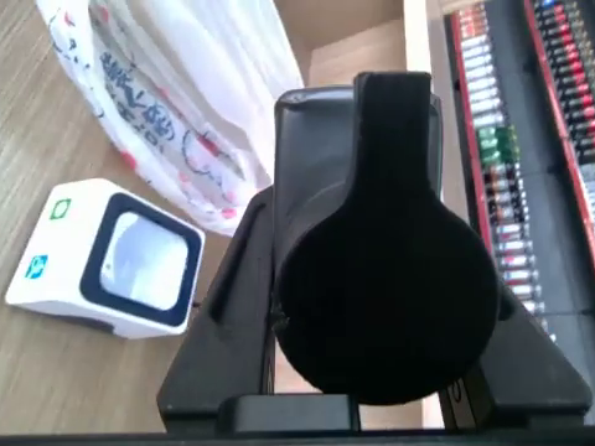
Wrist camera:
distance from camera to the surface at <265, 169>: 21.5 inches
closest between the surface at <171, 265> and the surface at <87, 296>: the surface at <87, 296>
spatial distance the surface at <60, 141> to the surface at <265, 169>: 10.4 inches
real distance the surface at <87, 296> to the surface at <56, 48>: 8.0 inches
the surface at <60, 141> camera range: 12.9 inches
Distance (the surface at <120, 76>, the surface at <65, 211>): 6.5 inches
